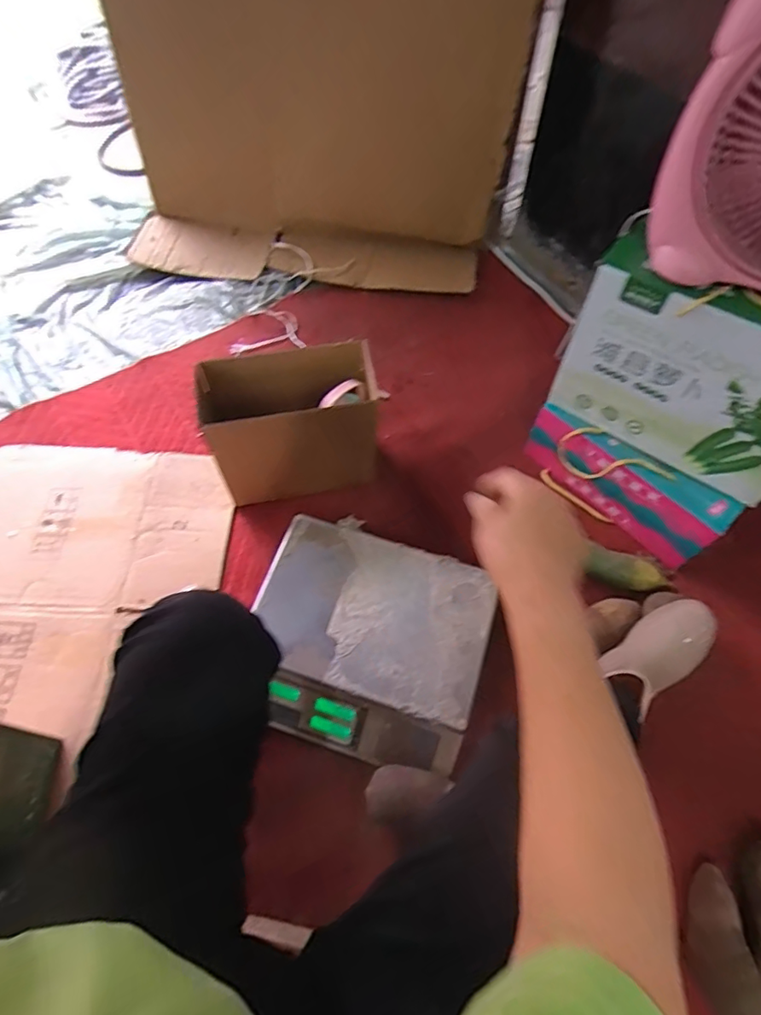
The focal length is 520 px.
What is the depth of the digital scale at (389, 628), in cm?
77.4
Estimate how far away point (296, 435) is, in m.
0.806
